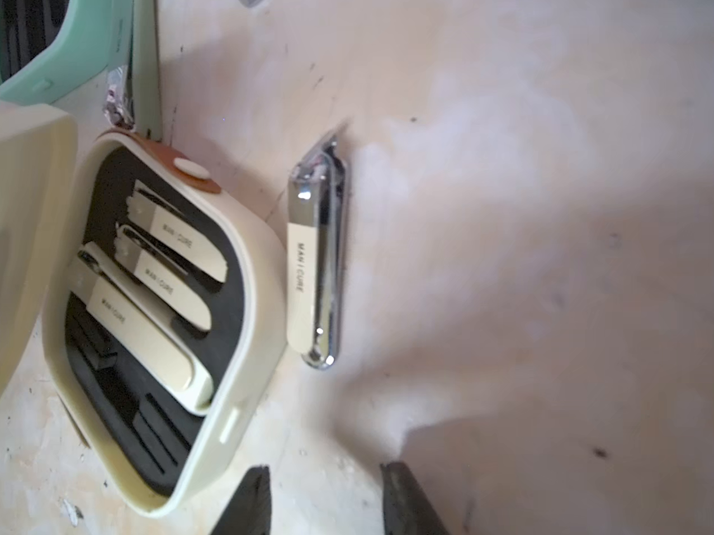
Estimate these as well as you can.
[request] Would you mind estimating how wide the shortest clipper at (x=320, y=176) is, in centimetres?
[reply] 1.5 cm wide.
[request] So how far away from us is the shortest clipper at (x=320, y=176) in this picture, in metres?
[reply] Approximately 0.102 m.
